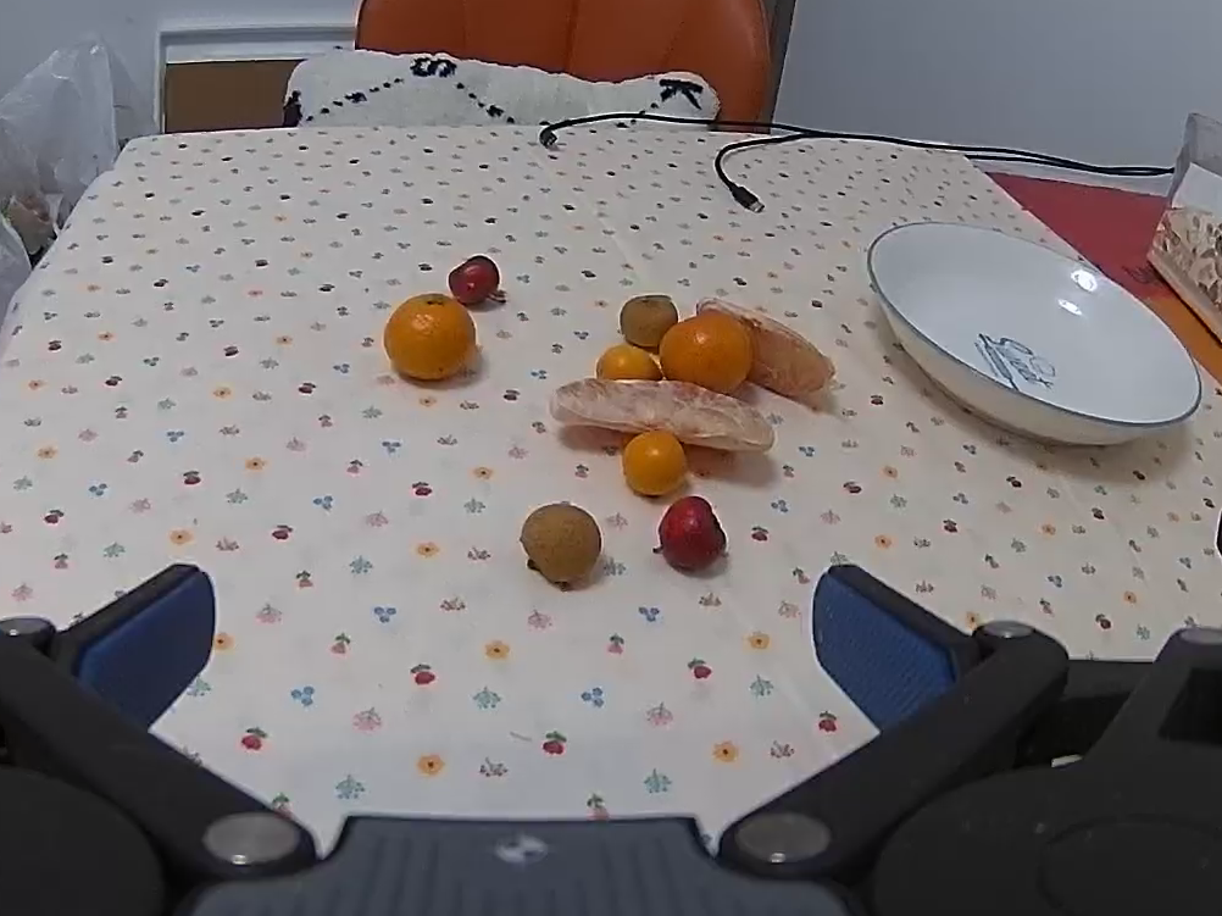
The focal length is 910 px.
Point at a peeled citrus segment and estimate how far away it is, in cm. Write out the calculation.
Pixel: (681, 409)
Endpoints: (556, 390), (771, 428)
Size in the image = √((771 − 556)² + (428 − 390)²) = 218 px
Actual size ≈ 8.9 cm
Depth = focal length × actual size / size in the image = 910 × 8.9 / 218 = 37.2 cm
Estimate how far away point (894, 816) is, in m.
0.061
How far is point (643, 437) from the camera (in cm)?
35.2
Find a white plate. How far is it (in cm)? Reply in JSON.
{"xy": [1039, 343], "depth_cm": 48.0}
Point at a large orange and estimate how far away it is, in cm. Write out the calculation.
Pixel: (429, 332)
Endpoints: (390, 357), (470, 316)
Size in the image = √((470 − 390)² + (357 − 316)²) = 90 px
Actual size ≈ 4.0 cm
Depth = focal length × actual size / size in the image = 910 × 4.0 / 90 = 40.4 cm
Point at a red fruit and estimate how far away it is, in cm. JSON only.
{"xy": [687, 531], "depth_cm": 31.5}
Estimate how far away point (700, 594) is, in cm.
31.3
